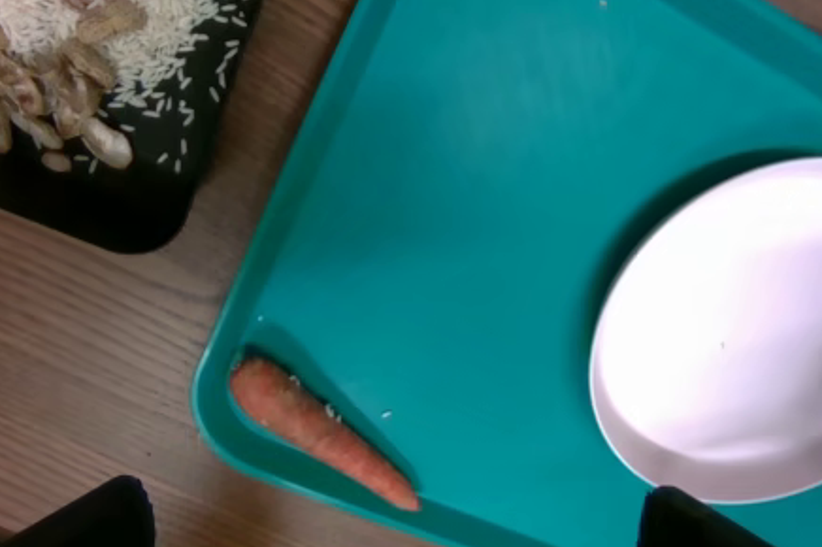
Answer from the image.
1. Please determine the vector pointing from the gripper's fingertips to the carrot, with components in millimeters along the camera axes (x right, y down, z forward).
(-55, 19, 194)
